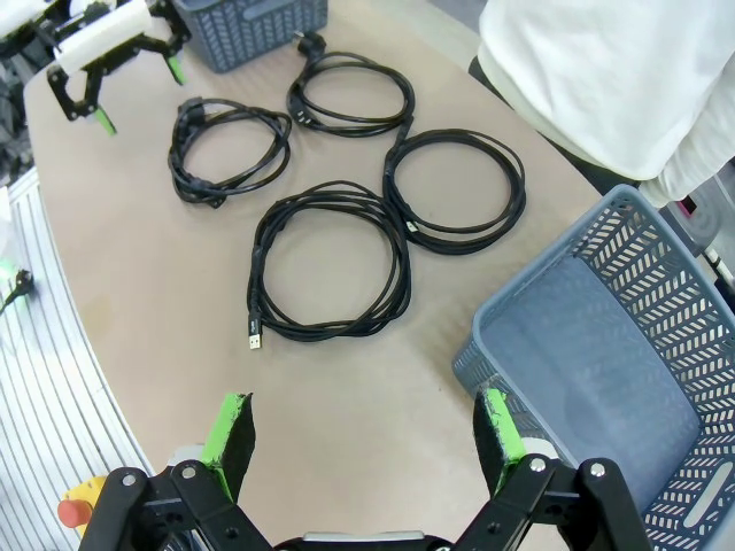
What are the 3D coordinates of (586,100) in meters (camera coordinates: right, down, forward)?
(0.264, -0.223, 0.417)

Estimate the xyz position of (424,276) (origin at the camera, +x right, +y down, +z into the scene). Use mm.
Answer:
(58, -10, 422)

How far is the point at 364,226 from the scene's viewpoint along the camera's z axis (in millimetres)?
441

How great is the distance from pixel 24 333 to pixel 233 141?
19.32 inches

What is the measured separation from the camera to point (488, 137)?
1.552 feet

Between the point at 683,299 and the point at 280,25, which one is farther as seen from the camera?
the point at 280,25

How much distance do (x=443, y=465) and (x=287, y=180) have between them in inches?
13.63

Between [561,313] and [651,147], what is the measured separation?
0.250 m

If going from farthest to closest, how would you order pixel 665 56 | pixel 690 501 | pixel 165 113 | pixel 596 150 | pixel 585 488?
pixel 165 113 → pixel 596 150 → pixel 665 56 → pixel 690 501 → pixel 585 488

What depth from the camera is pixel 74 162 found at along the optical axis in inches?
18.68

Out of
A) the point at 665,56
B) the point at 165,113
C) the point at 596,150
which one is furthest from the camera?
the point at 165,113

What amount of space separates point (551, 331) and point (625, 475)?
18.1 centimetres

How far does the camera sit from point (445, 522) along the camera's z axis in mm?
337

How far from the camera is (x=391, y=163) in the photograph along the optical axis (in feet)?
1.494

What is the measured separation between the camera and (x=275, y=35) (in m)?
0.521

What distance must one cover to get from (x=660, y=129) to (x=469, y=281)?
1.019 ft

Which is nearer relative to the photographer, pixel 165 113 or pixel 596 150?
pixel 596 150

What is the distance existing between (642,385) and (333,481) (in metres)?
0.342

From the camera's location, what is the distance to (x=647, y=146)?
1.352 feet

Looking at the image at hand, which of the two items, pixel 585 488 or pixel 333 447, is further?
pixel 333 447

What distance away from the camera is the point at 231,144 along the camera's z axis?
0.480 meters

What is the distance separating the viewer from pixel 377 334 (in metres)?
0.400

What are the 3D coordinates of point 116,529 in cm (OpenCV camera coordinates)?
(-5.4, 5.2, 6.6)
